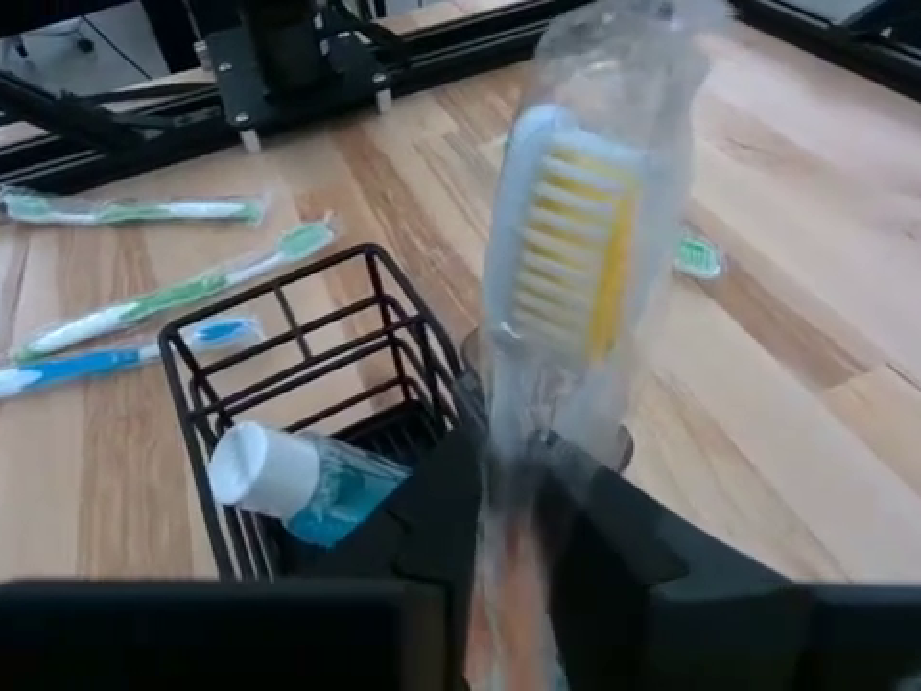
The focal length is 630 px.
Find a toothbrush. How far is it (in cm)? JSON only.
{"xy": [313, 237], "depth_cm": 36.4}
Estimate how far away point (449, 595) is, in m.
0.060
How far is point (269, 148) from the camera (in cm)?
46.8
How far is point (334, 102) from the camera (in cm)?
47.0
